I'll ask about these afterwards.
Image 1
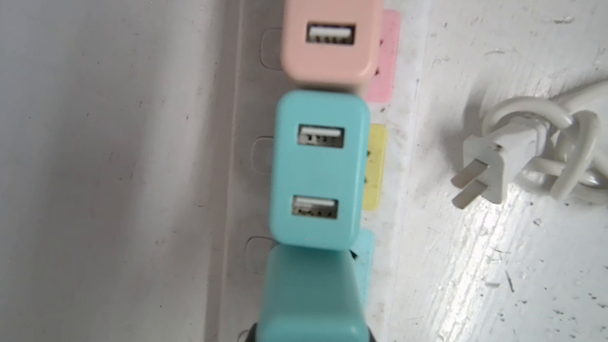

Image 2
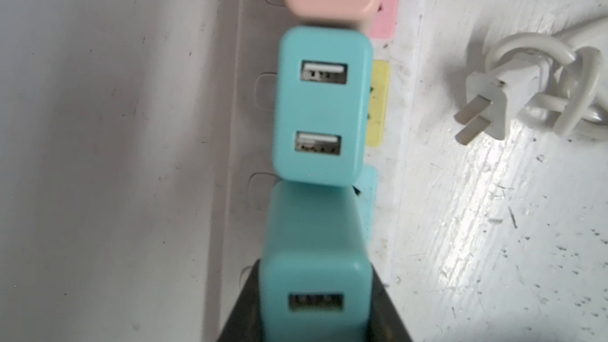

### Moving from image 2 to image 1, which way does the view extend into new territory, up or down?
up

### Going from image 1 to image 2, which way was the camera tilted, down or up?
down

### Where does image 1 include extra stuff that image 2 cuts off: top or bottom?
top

